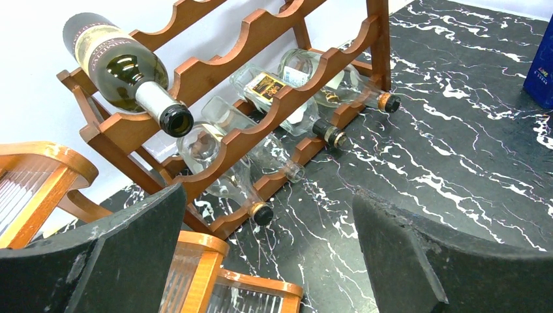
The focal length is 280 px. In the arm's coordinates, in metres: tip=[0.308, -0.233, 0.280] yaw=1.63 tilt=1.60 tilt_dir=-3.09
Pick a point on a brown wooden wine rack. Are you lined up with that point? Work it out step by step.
Brown wooden wine rack: pixel (108, 130)
Spot straight below the gripper: (337, 311)
Gap right in the image ~ -0.161 m
Gap up in the image ~ 0.110 m
Image right, in the arm's axes = (cos(yaw), sin(yaw)) = (cos(1.63), sin(1.63)) = (-0.059, 0.998)
Image up, in the arm's axes = (-sin(yaw), cos(yaw)) = (-0.998, -0.059)
Move = gap right * image right + gap up * image up = -0.161 * (-0.059, 0.998) + 0.110 * (-0.998, -0.059) = (-0.100, -0.167) m
Goal = tip + move = (0.308, -0.233) + (-0.100, -0.167) = (0.208, -0.400) m
Distance to move = sqrt((-0.100)**2 + (-0.167)**2) = 0.195 m
Lined up (within 0.02 m)? 0.195 >= 0.02, so no
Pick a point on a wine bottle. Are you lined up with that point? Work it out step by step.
Wine bottle: pixel (125, 71)
Spot straight below the gripper: (337, 311)
Gap right in the image ~ -0.153 m
Gap up in the image ~ 0.175 m
Image right, in the arm's axes = (cos(yaw), sin(yaw)) = (cos(1.63), sin(1.63)) = (-0.059, 0.998)
Image up, in the arm's axes = (-sin(yaw), cos(yaw)) = (-0.998, -0.059)
Move = gap right * image right + gap up * image up = -0.153 * (-0.059, 0.998) + 0.175 * (-0.998, -0.059) = (-0.166, -0.163) m
Goal = tip + move = (0.308, -0.233) + (-0.166, -0.163) = (0.142, -0.396) m
Distance to move = sqrt((-0.166)**2 + (-0.163)**2) = 0.233 m
Lined up (within 0.02 m)? 0.233 >= 0.02, so no
